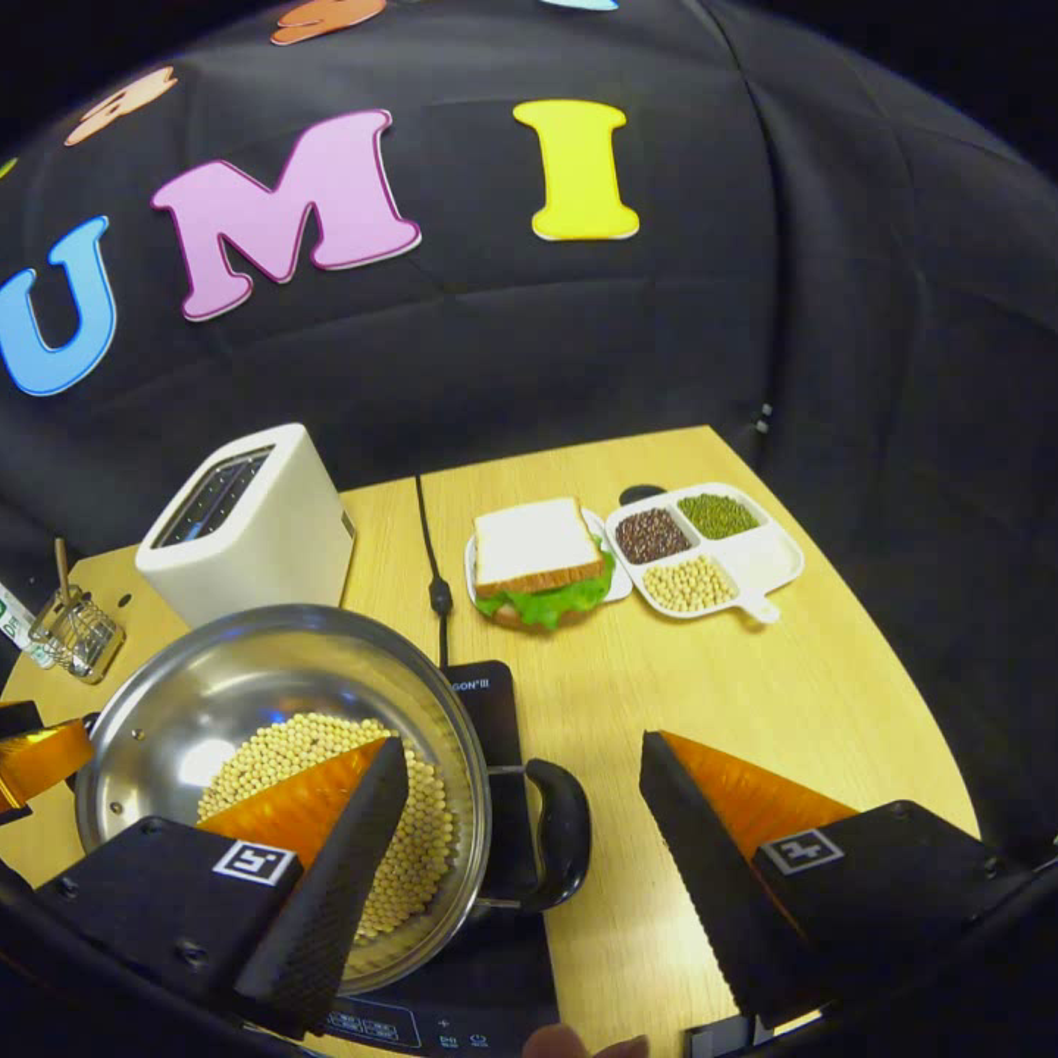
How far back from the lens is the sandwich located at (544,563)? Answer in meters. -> Around 0.36m.
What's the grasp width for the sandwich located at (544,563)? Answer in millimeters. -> Around 107mm.
